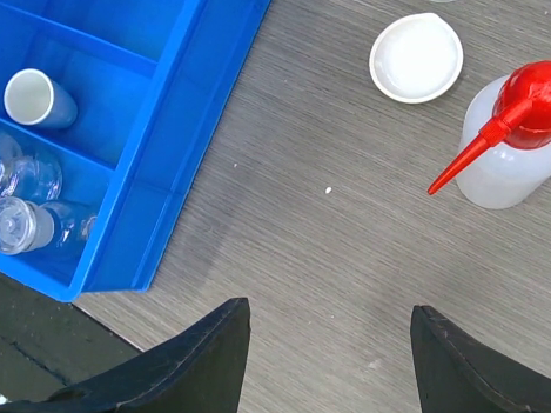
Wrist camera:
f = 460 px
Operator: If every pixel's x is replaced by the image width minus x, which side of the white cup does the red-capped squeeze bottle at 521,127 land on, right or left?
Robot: left
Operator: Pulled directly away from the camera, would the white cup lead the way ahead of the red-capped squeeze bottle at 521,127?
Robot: yes
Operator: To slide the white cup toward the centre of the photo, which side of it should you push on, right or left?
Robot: left
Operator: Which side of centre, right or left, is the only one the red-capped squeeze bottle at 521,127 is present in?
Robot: right
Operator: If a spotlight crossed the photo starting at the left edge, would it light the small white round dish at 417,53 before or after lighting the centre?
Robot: after
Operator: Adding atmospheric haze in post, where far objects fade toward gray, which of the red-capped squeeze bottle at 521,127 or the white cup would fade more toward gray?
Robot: the white cup
